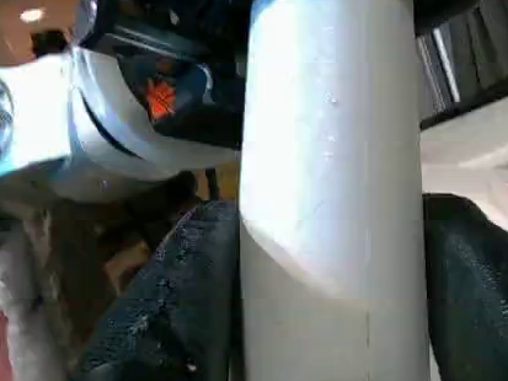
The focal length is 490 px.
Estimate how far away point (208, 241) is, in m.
0.091
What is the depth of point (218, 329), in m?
0.081
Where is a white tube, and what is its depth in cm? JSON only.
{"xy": [333, 261], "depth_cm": 9.1}
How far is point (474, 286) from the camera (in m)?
0.082
